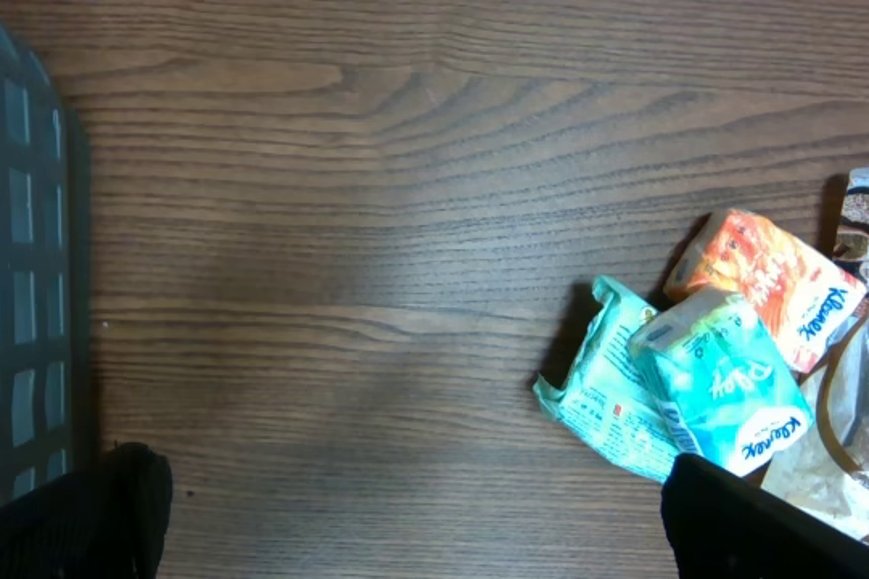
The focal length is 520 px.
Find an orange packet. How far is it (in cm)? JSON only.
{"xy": [744, 258], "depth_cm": 25.1}
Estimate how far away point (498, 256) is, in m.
0.271
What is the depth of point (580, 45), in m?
0.272
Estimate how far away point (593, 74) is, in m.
0.273
